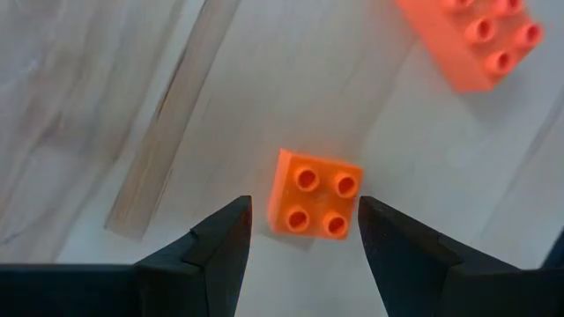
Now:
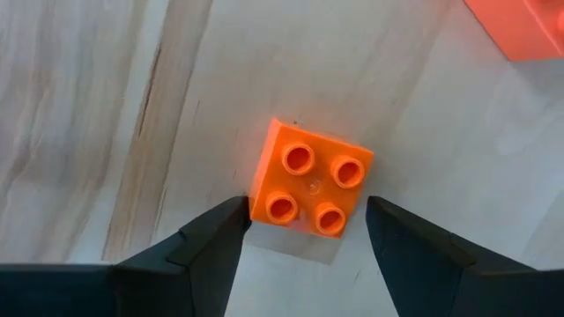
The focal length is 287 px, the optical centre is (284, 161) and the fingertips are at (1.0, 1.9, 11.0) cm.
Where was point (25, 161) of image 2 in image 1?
[53, 130]
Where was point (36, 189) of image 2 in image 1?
[59, 156]
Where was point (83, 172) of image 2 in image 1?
[102, 146]
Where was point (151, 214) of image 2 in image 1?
[156, 189]
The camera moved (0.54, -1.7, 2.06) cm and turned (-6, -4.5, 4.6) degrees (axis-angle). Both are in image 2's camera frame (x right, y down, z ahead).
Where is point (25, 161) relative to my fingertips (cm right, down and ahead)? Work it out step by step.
Match in image 1: (53, 130)
Lens distortion: small
Corrected for the turn = (53, 130) rotated by (6, 4.5, -4.6) degrees = (83, 119)
Disparity in x = 83 − 25 = 58 px
Pixels from centre = 83 − 284 = -201 px
Depth = (focal length × move right − pixels from centre × move ahead) ÷ disparity = (287 × 0.54 − (-201) × 2.06) ÷ 58 = (154.98 − (-414.06)) ÷ 58 = 569.04 ÷ 58 = 9.8 cm
Right of the camera = (x − centre x) × depth ÷ focal length = (25 − 284) × 9.8 ÷ 287 = -8.8 cm
Down from the camera = (y − centre y) × depth ÷ focal length = (161 − 161) × 9.8 ÷ 287 = 0.0 cm
Offset = (right, down, depth) − fingertips = (-8.8, 0.0, 9.8) − (1.0, 1.9, 11.0) = (-9.8, -1.9, -1.2) cm
Would closing now pinch that exact spot? no
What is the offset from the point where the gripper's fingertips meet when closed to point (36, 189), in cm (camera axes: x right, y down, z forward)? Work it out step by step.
Match in image 1: (59, 156)
Lens distortion: small
Corrected for the turn = (59, 156) rotated by (6, 4.5, -4.6) degrees = (92, 143)
Disparity in x = 92 − 36 = 56 px
Pixels from centre = 92 − 284 = -192 px
Depth = (focal length × move right − pixels from centre × move ahead) ÷ disparity = (287 × 0.54 − (-192) × 2.06) ÷ 56 = (154.98 − (-395.52)) ÷ 56 = 550.5 ÷ 56 = 9.8 cm
Right of the camera = (x − centre x) × depth ÷ focal length = (36 − 284) × 9.8 ÷ 287 = -8.5 cm
Down from the camera = (y − centre y) × depth ÷ focal length = (189 − 161) × 9.8 ÷ 287 = 1.0 cm
Offset = (right, down, depth) − fingertips = (-8.5, 1.0, 9.8) − (1.0, 1.9, 11.0) = (-9.5, -0.9, -1.2) cm
Would closing now pinch that exact spot? no
